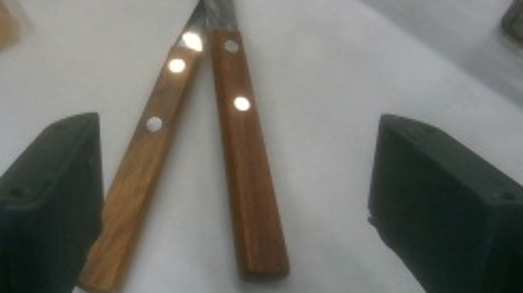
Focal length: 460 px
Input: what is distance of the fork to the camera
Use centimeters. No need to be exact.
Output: About 16 centimetres
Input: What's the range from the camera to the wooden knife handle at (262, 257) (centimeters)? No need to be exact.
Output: About 14 centimetres
